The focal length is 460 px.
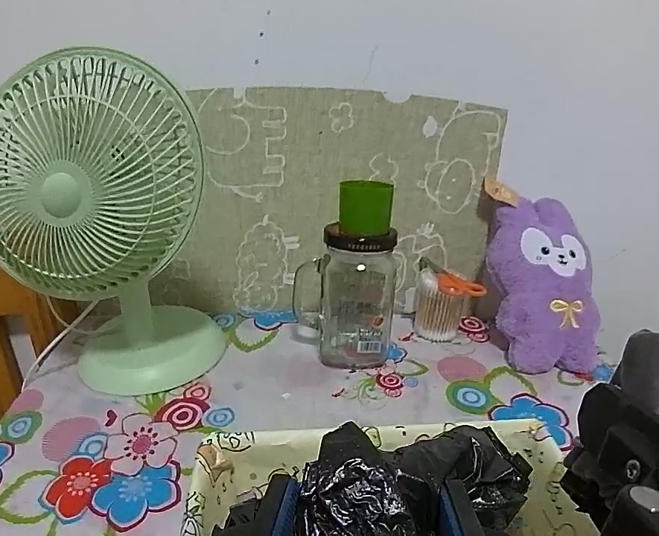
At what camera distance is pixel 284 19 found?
0.476 meters

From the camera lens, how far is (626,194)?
555 millimetres

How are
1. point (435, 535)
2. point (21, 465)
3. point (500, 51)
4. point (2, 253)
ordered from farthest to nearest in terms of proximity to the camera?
point (500, 51), point (2, 253), point (21, 465), point (435, 535)

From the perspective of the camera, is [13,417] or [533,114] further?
[533,114]

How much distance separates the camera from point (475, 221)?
0.567 m

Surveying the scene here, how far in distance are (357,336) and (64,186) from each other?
11.83 inches

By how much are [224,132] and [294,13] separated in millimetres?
163

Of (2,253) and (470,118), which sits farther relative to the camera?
(470,118)

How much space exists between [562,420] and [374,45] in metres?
0.454

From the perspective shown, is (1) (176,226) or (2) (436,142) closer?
(1) (176,226)

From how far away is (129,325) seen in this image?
45.3 cm

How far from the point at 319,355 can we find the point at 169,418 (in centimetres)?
17.6

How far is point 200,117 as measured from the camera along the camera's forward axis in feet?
1.674

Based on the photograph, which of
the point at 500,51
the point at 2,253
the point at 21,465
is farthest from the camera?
the point at 500,51

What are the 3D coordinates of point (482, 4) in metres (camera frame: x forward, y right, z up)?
(0.472, 0.173, 0.333)

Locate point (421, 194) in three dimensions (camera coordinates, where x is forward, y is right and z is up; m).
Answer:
(0.555, 0.110, 0.093)

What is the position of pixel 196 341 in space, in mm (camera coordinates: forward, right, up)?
(475, -143, -74)

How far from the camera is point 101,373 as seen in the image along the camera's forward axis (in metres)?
0.421

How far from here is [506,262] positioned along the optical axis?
0.498 m

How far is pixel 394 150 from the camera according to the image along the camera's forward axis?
536 mm

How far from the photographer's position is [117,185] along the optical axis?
31.1 centimetres

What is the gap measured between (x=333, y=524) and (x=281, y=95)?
0.495 meters

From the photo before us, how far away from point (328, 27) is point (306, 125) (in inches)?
4.82
